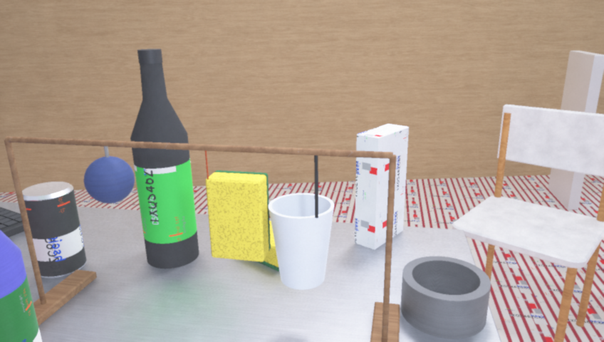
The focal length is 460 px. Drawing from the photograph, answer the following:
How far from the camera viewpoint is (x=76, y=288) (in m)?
0.59

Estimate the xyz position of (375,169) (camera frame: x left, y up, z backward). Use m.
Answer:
(-0.105, 0.002, -0.662)

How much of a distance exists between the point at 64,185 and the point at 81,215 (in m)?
0.23

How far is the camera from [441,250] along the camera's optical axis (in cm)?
69.5

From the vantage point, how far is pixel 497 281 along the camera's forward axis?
7.141 feet

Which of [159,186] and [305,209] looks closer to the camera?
[305,209]

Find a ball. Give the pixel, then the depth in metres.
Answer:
[109, 179], 0.461 metres

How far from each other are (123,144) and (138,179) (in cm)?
17.1

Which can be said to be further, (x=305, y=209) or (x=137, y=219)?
(x=137, y=219)

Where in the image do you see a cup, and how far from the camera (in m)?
(301, 238), 0.454 m

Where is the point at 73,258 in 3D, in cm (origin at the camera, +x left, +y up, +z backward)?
(31.8, -12.2, -64.2)

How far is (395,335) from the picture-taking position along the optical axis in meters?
0.49

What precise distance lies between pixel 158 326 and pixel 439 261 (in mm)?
346

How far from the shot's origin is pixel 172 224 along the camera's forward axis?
639 millimetres

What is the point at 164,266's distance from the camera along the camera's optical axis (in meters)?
0.66

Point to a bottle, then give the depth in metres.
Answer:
(163, 173), 0.614 metres

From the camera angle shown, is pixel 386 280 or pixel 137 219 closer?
pixel 386 280

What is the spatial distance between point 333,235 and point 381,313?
0.762ft

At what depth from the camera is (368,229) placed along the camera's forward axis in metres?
0.70

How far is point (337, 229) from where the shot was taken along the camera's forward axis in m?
0.77

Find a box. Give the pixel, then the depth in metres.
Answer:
(377,184), 0.668 metres
